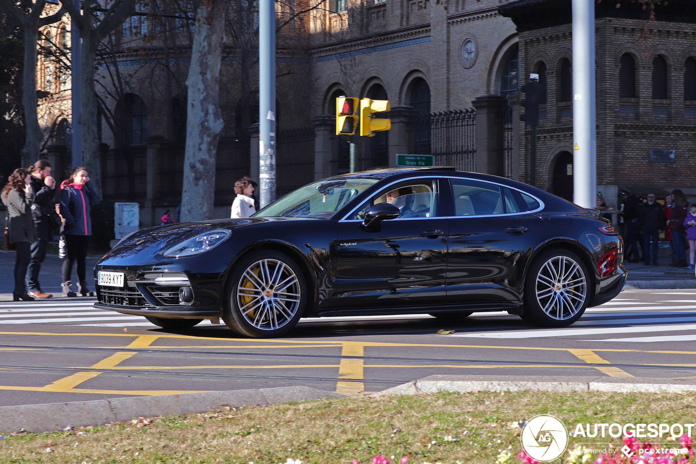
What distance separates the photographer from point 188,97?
20938mm

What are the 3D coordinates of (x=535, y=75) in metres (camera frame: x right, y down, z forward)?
(3.87, -3.24, 19.36)

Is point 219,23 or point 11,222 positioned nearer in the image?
point 11,222

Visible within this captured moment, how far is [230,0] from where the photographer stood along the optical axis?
114 ft

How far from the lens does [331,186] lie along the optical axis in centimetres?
896

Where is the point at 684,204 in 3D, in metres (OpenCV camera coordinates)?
(7.63, -0.63, 21.23)

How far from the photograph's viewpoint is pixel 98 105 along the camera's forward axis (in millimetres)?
43125

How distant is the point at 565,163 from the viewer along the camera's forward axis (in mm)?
32031

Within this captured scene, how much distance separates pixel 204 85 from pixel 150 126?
25.5 meters

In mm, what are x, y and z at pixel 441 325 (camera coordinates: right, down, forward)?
(941, 943, 9438)

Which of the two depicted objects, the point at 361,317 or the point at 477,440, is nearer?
the point at 477,440

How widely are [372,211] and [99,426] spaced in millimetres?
4152

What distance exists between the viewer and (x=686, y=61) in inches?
1245

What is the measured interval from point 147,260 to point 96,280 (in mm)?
985

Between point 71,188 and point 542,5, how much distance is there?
23.3 m

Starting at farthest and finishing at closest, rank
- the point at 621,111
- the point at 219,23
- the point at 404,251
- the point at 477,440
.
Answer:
the point at 621,111
the point at 219,23
the point at 404,251
the point at 477,440

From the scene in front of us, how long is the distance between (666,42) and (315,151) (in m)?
12.4

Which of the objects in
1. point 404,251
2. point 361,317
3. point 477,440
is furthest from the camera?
point 361,317

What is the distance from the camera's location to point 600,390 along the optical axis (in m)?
5.12

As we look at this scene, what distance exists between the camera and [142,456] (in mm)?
3783

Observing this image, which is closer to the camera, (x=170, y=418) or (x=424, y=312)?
(x=170, y=418)

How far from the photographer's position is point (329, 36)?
44.9m

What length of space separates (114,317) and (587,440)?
7519mm
